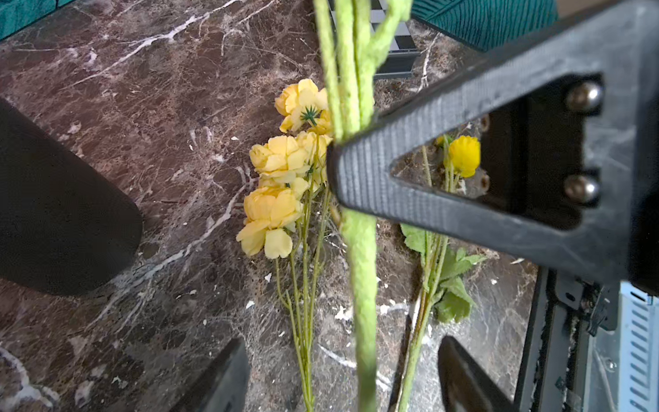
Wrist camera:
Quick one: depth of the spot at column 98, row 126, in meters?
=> 0.351
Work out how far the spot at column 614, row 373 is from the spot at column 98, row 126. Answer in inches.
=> 24.0
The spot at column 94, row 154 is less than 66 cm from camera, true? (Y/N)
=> Y.
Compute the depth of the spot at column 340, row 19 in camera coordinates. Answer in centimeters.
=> 7.2
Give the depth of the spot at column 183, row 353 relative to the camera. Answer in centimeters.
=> 27.5
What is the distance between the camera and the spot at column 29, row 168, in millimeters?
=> 183
